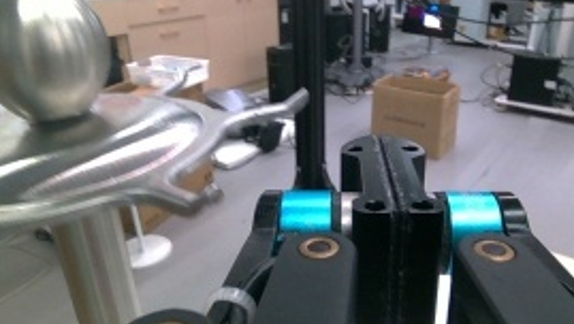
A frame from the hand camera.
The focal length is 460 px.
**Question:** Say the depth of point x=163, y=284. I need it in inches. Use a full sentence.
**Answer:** The camera sees point x=163, y=284 at a depth of 65.6 inches.

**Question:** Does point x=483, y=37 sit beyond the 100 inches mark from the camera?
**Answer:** Yes.

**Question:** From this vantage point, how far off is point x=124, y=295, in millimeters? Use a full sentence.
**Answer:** The camera sees point x=124, y=295 at a depth of 150 millimeters.

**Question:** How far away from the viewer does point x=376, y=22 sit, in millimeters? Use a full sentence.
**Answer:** From where the picture was taken, point x=376, y=22 is about 4461 millimeters away.

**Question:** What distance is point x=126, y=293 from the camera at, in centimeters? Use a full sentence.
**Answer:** Along the camera's viewing axis, point x=126, y=293 is 15.2 centimeters out.

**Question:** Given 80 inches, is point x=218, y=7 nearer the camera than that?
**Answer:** No.

